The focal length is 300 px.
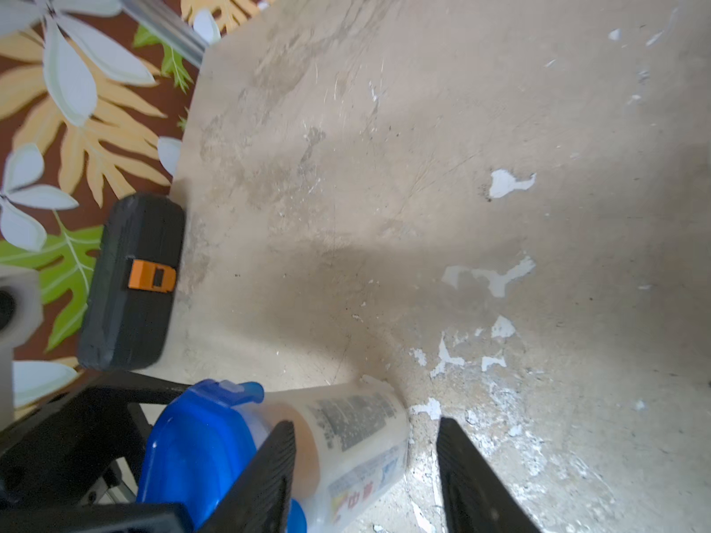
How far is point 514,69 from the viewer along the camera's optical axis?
0.23 meters

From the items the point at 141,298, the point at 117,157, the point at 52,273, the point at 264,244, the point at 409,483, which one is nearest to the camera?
the point at 409,483

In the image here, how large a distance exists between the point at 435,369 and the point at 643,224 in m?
0.15

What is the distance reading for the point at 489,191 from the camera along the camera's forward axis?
223 mm

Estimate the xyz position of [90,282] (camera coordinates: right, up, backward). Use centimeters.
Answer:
(-44.4, -2.5, -51.6)

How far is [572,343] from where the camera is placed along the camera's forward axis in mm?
178

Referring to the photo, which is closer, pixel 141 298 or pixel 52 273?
pixel 141 298

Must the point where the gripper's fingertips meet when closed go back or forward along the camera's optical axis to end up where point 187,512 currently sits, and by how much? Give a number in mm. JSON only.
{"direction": "forward", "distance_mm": 20}

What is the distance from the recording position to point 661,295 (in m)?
0.16

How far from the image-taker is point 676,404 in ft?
0.49

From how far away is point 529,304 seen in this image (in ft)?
0.64

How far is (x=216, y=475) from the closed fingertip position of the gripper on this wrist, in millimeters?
66

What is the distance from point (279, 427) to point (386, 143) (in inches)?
10.19

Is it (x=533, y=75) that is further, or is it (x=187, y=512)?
(x=533, y=75)

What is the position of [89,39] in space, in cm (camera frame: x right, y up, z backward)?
(-43.7, 34.8, -50.4)

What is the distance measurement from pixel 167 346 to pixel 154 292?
76 mm

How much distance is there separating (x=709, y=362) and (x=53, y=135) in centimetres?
76.2

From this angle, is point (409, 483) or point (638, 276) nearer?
point (638, 276)

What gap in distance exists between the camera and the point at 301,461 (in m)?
0.13

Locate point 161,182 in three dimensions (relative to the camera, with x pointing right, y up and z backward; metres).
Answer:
(-0.378, 0.154, -0.597)

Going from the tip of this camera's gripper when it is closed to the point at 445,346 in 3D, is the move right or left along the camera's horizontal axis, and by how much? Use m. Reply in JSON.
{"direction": "right", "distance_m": 0.064}

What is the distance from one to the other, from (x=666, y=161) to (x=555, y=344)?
11.7 cm

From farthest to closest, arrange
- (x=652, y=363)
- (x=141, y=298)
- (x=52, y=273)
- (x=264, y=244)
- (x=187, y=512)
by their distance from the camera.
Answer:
(x=52, y=273) > (x=141, y=298) > (x=264, y=244) > (x=652, y=363) > (x=187, y=512)

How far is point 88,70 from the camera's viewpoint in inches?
19.90

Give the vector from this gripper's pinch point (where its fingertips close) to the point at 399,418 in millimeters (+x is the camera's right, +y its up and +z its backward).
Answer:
(29, -52, -122)

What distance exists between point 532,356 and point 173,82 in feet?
2.45

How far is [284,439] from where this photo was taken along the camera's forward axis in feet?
0.28
